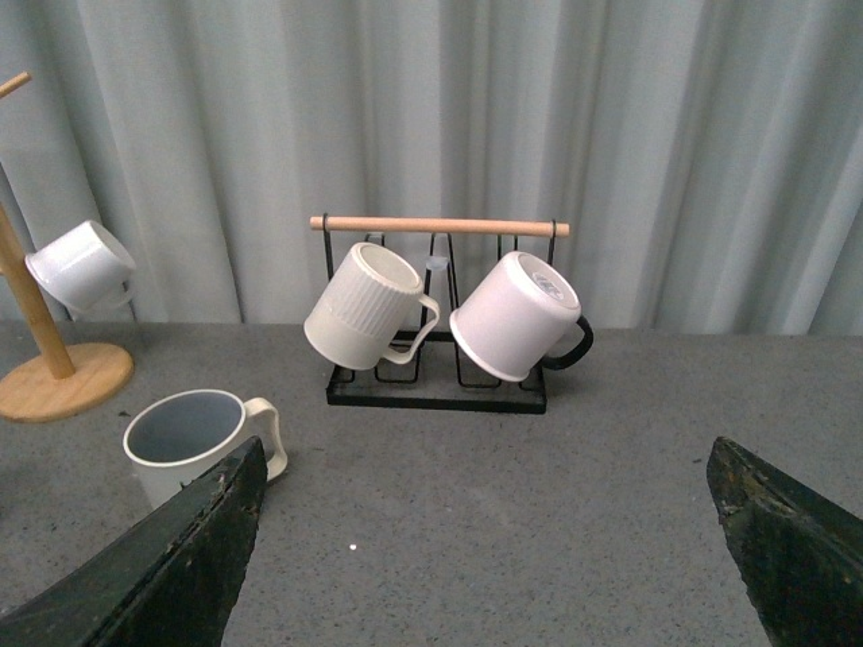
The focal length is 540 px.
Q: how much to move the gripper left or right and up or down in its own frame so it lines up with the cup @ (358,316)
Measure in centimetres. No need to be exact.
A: left by 8 cm, then down by 16 cm
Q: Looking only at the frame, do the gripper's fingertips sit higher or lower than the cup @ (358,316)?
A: lower
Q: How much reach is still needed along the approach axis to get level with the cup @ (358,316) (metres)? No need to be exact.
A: ~0.35 m
